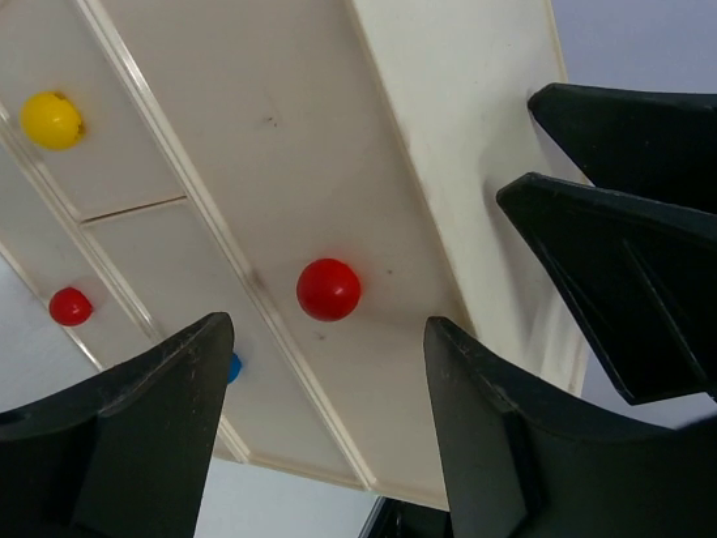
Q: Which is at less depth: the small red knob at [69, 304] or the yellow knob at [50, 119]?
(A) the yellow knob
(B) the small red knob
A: A
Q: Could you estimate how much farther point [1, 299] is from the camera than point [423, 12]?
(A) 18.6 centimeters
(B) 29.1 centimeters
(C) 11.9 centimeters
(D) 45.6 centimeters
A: C
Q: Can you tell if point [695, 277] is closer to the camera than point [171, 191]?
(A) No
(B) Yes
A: B
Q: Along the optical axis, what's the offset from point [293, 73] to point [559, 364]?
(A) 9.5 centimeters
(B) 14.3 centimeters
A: A
